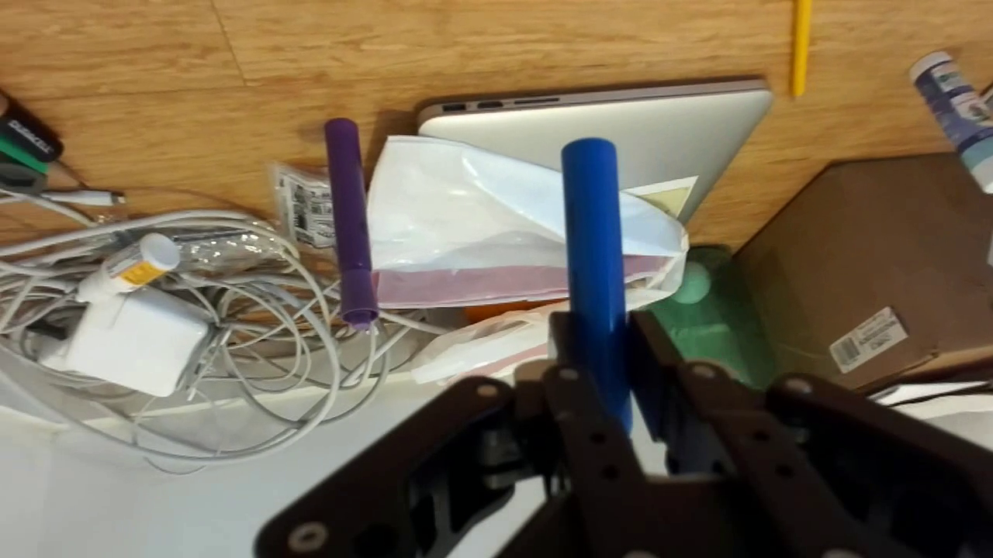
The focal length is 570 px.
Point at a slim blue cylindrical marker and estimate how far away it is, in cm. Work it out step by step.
Pixel: (595, 248)
Edges: (569, 289), (624, 285)
Size in pixels = √((624 − 569)² + (289 − 285)²) = 55 px
Physical size ≈ 1.6 cm
Distance from the camera = focal length × physical size ÷ size in pixels = 570 × 1.6 ÷ 55 = 16.6 cm
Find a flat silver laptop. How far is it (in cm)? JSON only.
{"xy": [659, 139], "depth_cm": 35.5}
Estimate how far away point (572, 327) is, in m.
0.155
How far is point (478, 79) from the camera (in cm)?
29.9
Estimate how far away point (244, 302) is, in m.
0.416
